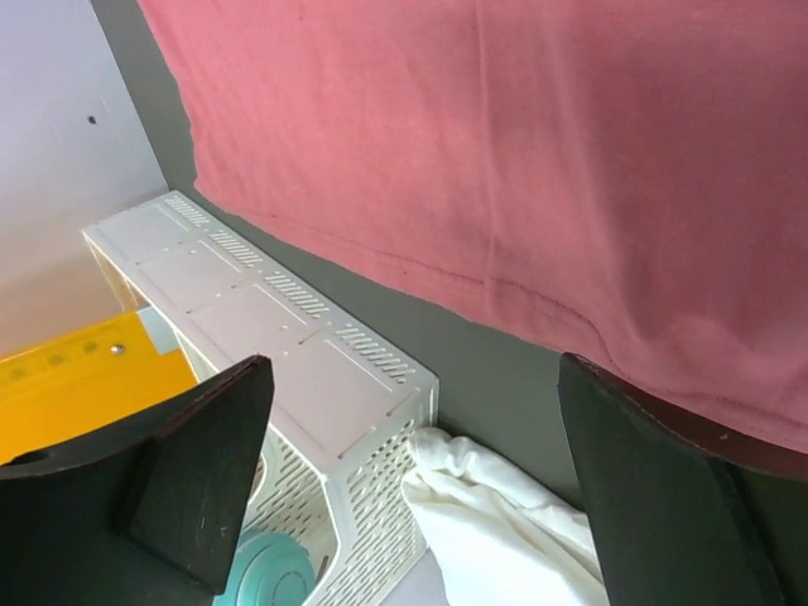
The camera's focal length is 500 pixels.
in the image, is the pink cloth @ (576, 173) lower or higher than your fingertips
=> higher
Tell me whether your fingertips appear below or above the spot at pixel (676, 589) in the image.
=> above
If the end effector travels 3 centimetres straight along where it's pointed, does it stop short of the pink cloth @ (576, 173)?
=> yes
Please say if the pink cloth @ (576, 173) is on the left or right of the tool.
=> right
